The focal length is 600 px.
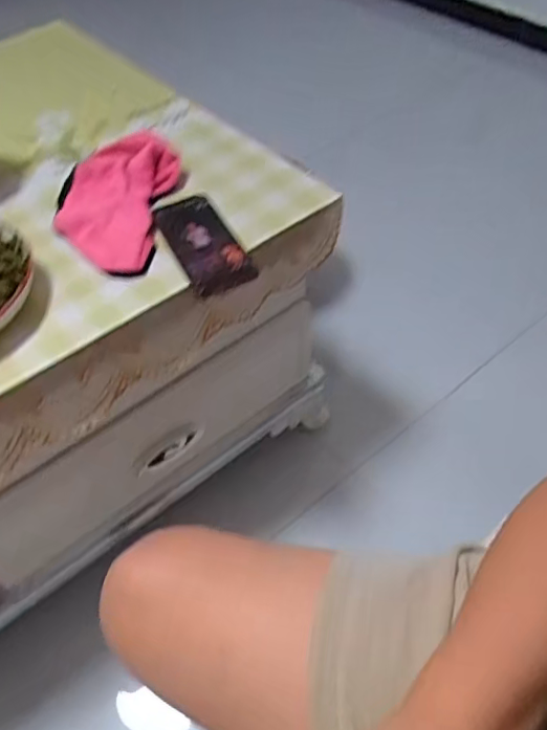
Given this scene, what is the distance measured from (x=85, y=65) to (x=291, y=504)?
0.811 meters

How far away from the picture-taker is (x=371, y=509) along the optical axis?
1088 millimetres

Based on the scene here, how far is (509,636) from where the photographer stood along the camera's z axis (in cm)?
29.2

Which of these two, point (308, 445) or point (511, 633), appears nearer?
point (511, 633)

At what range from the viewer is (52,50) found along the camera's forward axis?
975 mm

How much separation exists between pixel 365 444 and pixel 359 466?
4.7cm

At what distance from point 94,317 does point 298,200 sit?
30.2cm

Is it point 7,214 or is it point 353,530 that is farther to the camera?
point 353,530

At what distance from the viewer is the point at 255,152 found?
0.819 m

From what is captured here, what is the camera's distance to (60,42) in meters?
0.966

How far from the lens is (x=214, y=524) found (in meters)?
1.010

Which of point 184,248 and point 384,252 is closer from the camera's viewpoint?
point 184,248

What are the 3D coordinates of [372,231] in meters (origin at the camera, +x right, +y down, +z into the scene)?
(0.199, -0.267, 1.210)

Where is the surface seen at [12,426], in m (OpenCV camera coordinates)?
(-0.268, 0.063, 0.604)

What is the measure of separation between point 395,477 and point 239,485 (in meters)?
0.300

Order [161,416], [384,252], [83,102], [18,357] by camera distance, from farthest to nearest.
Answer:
[384,252] > [83,102] > [161,416] > [18,357]

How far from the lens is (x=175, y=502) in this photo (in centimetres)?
97.9

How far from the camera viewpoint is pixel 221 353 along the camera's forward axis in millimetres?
816

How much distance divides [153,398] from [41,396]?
0.190 meters

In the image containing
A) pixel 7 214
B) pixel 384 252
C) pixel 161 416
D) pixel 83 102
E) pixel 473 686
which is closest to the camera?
pixel 473 686

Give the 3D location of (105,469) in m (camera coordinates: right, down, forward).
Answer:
(-0.231, 0.144, 0.811)

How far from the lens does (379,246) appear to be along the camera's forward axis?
125.8 centimetres

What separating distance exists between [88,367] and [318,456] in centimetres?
54.7
